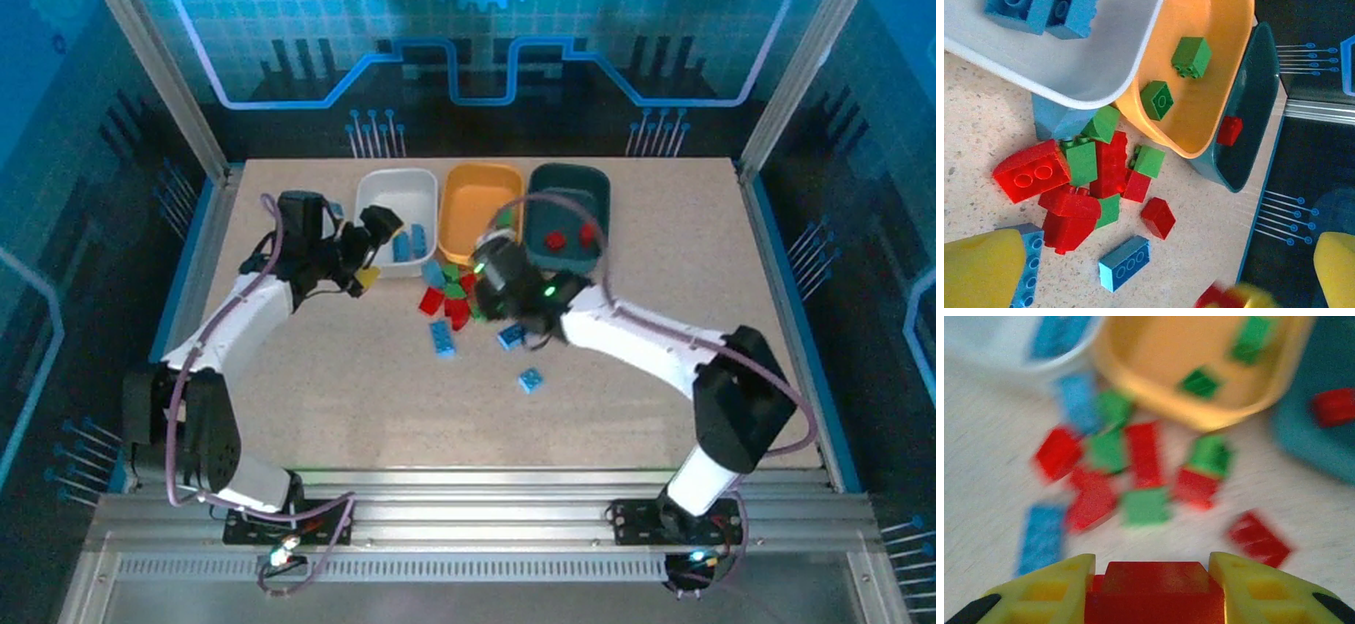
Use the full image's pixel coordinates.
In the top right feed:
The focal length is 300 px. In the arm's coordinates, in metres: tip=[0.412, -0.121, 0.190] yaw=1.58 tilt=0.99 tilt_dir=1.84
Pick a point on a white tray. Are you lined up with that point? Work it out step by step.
White tray: pixel (1073, 69)
Where the gripper would land if lowered vertically: (945, 150)
Gap right in the image ≈ 0.092 m
Gap up in the image ≈ 0.049 m
Image right, in the arm's axes = (cos(yaw), sin(yaw)) = (cos(1.58), sin(1.58)) = (-0.009, 1.000)
Image up, in the arm's axes = (-sin(yaw), cos(yaw)) = (-1.000, -0.009)
Move = gap right · image right + gap up · image up = 0.092 · (-0.009, 1.000) + 0.049 · (-1.000, -0.009) = (-0.050, 0.092) m
New position = tip + move = (0.412, -0.121) + (-0.050, 0.092) = (0.362, -0.029) m
Distance to move = √((-0.050)² + 0.092²) = 0.105 m
Lined up (within 0.02 m)? 0.105 ≥ 0.02, so no
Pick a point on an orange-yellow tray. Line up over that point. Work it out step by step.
Orange-yellow tray: pixel (1218, 0)
Where the gripper would land if lowered vertically: (945, 150)
Gap right in the image ≈ 0.328 m
Gap up in the image ≈ 0.135 m
Image right, in the arm's axes = (cos(yaw), sin(yaw)) = (cos(1.58), sin(1.58)) = (-0.009, 1.000)
Image up, in the arm's axes = (-sin(yaw), cos(yaw)) = (-1.000, -0.009)
Move = gap right · image right + gap up · image up = 0.328 · (-0.009, 1.000) + 0.135 · (-1.000, -0.009) = (-0.138, 0.327) m
New position = tip + move = (0.412, -0.121) + (-0.138, 0.327) = (0.274, 0.206) m
Distance to move = √((-0.138)² + 0.327²) = 0.355 m
Lined up before moving (within 0.02 m)? 0.355 ≥ 0.02, so no
